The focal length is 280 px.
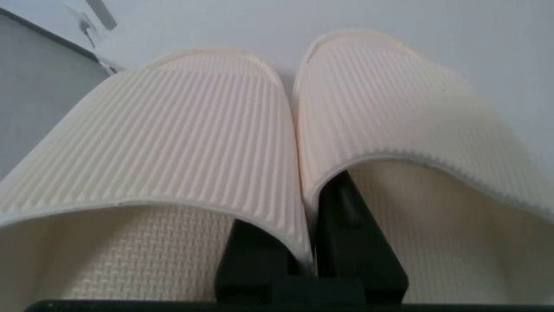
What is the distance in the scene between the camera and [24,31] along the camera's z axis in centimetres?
92.6

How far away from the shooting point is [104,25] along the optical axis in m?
0.635
